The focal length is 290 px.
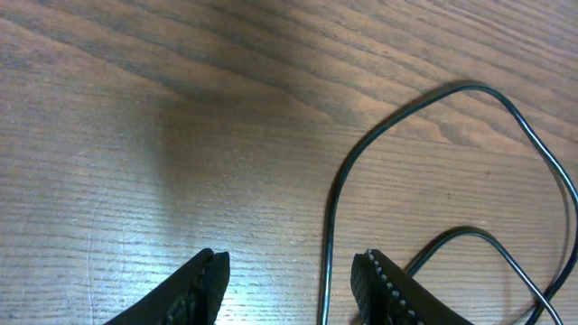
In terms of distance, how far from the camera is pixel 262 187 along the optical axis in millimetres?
165

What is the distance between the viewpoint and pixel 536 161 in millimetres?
229

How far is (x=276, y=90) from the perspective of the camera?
0.166 metres

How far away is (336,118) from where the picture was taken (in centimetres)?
17.7

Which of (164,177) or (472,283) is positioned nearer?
(164,177)

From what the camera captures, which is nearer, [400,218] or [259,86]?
[259,86]

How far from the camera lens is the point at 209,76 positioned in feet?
0.510

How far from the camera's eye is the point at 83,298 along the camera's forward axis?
141mm

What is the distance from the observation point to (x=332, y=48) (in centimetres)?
17.5

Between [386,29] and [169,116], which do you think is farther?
[386,29]

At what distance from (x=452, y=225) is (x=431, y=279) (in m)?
0.041

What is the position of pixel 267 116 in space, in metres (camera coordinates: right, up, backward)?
(-0.013, 0.026, -0.165)

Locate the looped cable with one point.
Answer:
(330, 226)

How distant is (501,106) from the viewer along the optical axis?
217mm

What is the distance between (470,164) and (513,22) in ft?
0.374

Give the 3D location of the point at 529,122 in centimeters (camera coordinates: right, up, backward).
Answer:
(18.5, 3.2, -22.6)

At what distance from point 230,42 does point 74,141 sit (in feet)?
0.299

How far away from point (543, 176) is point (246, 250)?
239mm
